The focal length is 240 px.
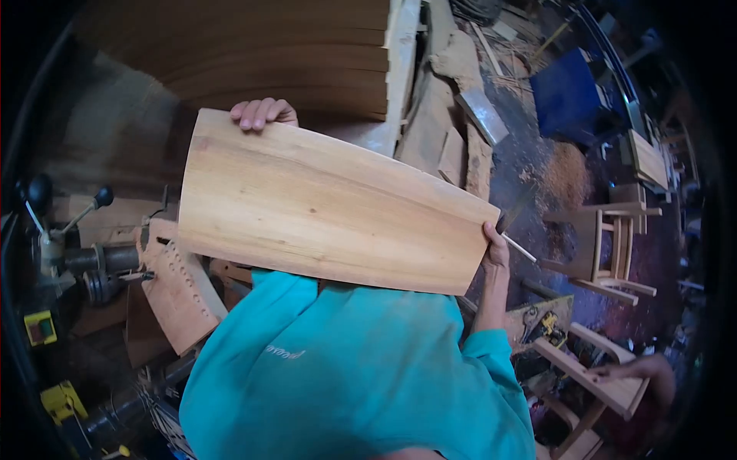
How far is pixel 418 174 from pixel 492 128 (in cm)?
92.3

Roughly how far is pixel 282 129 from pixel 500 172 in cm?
145.6

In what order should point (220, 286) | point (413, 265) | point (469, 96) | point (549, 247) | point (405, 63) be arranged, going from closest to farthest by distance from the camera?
point (413, 265), point (405, 63), point (220, 286), point (469, 96), point (549, 247)

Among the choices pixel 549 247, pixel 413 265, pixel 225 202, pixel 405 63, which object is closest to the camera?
pixel 225 202

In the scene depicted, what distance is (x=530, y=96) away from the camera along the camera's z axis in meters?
1.151

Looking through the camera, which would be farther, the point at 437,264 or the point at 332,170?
the point at 437,264

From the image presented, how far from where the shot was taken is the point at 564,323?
802 millimetres

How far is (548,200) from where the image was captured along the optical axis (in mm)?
1229

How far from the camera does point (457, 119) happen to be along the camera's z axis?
3.543 feet

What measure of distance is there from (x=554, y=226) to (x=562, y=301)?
0.681 meters

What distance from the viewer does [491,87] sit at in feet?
4.013

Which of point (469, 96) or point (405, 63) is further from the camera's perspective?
point (469, 96)

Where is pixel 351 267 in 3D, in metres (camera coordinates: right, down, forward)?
(-0.012, 0.039, 0.356)

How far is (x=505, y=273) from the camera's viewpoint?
422 mm

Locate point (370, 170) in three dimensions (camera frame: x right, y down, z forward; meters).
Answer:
(0.016, -0.096, 0.311)

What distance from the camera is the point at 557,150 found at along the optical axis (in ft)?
3.748

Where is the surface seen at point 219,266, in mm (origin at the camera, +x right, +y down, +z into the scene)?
(-477, 85, 708)

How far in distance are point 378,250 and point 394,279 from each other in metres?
0.064

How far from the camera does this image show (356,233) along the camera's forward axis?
1.114 ft

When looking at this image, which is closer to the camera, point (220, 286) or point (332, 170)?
point (332, 170)

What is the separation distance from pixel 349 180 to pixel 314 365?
0.228 meters

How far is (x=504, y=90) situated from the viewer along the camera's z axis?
1201mm

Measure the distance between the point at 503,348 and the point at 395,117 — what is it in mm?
564
